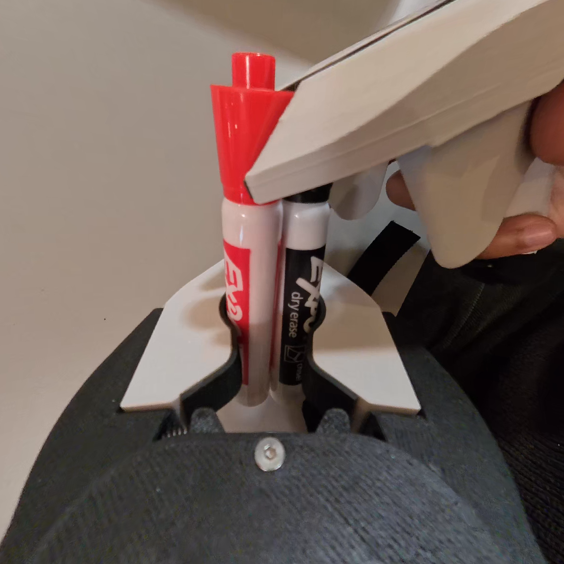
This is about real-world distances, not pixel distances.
Operator: Length of the straight line joining the point at (x=416, y=283) and the point at (x=192, y=174)?
Robot: 22.4 cm.
Operator: Say the depth of the point at (x=329, y=417).
Robot: 6.0 cm.
Operator: Please verify whether the lens is less than 9 cm from the point at (x=381, y=244). Write 1 for yes and 0 for no.
Robot: 0
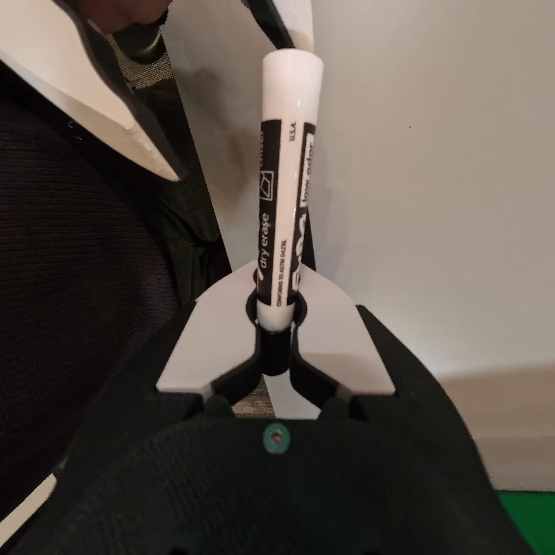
Operator: Length of the straight line joining the point at (x=426, y=161) and the point at (x=247, y=1)?
Robot: 15.5 cm.
Operator: Say the depth of the point at (x=247, y=1).
Robot: 7.1 cm.
Operator: Please verify whether the lens is less than 27 cm from the point at (x=246, y=56). Write 1 for yes and 0 for no.
Robot: 1
